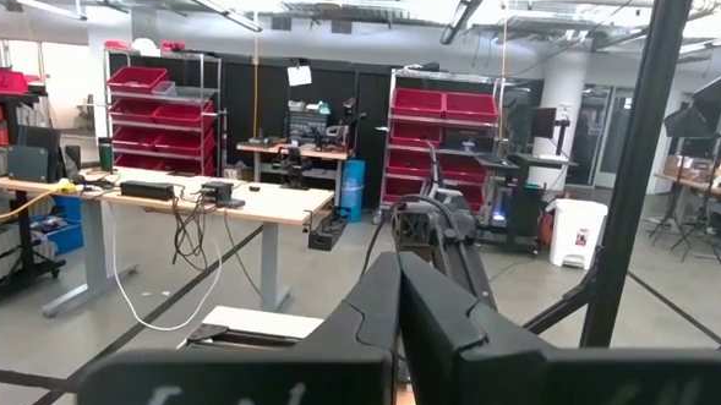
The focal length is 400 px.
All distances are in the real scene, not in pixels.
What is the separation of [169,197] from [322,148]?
2948 millimetres

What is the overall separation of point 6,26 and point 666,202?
9.137m

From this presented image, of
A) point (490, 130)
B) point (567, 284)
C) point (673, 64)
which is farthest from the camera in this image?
point (490, 130)

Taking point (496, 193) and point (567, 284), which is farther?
point (496, 193)

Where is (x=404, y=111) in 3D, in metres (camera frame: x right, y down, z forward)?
(0.544, -1.116, 4.886)

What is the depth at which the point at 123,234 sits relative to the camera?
3.798 meters

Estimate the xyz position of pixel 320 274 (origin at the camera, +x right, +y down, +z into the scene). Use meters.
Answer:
(-0.337, 0.605, 3.321)

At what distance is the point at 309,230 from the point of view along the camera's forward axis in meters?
2.169

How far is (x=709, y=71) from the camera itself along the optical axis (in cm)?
470.8

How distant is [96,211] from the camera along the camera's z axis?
8.594 ft

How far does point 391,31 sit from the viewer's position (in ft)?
17.493

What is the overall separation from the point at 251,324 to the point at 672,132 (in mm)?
5873

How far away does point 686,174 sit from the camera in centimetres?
503.0

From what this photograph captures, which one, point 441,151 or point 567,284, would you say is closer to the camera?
point 567,284

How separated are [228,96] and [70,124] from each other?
7.234 feet

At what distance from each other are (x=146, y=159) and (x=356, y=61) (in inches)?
121.51

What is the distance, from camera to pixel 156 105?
515.5cm

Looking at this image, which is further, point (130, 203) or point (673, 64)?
point (130, 203)

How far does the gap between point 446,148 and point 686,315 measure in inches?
109.08

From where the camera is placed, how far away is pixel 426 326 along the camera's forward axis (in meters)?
0.077

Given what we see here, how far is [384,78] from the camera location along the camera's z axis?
5049mm

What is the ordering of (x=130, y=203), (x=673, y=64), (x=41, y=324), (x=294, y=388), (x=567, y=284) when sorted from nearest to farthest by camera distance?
(x=294, y=388)
(x=673, y=64)
(x=130, y=203)
(x=41, y=324)
(x=567, y=284)

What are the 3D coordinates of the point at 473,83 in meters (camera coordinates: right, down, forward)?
(1.413, -1.489, 4.950)
